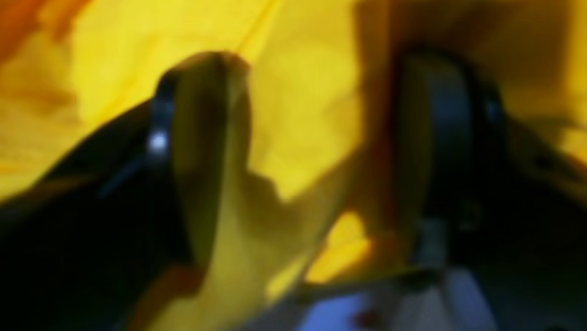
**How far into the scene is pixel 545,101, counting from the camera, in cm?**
About 10.4 centimetres.

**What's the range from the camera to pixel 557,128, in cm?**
About 10.4 centimetres.

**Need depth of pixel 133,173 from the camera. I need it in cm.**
About 8.5 centimetres.

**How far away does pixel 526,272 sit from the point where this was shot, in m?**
About 0.080 metres.

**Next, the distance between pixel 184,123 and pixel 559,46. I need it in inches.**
About 3.1 inches.

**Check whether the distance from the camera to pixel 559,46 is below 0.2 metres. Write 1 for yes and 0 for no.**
1

